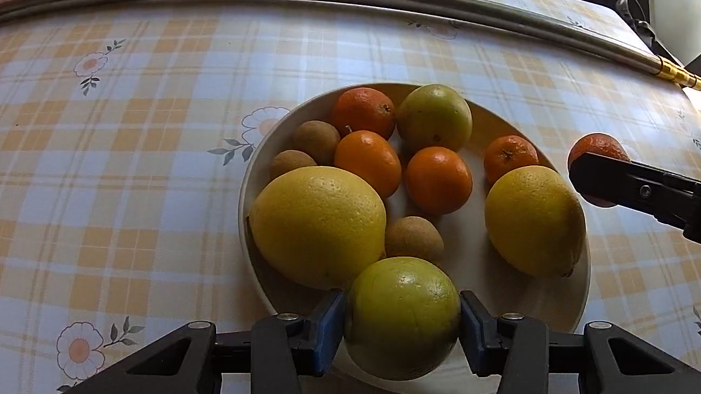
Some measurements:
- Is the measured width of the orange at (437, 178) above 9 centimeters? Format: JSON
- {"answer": false}
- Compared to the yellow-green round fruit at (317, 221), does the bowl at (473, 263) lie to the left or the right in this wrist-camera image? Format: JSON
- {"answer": "right"}
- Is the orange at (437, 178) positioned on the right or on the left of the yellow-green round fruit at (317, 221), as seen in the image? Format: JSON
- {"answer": "right"}
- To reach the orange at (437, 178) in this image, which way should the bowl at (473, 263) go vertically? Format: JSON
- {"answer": "up"}
